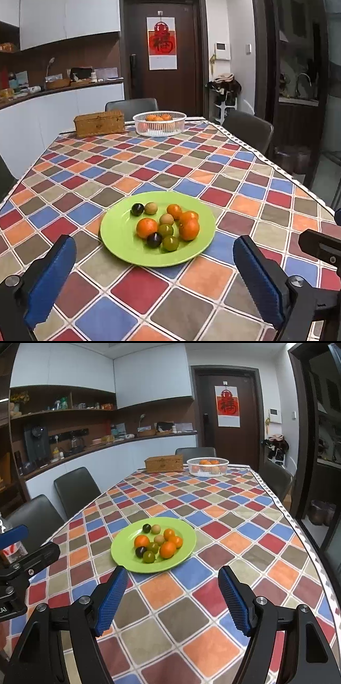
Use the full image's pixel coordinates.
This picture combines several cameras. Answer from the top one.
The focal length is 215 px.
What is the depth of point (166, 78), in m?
2.334
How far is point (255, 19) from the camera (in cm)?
142.9
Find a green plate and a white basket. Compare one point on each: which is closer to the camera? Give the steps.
Green plate: at (122, 245), depth ≈ 36.0 cm
White basket: at (159, 124), depth ≈ 90.7 cm
Comparison: 36.0 < 90.7
Closer: green plate
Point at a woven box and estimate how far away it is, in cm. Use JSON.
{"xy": [100, 123], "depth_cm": 100.7}
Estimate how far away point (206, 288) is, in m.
0.283
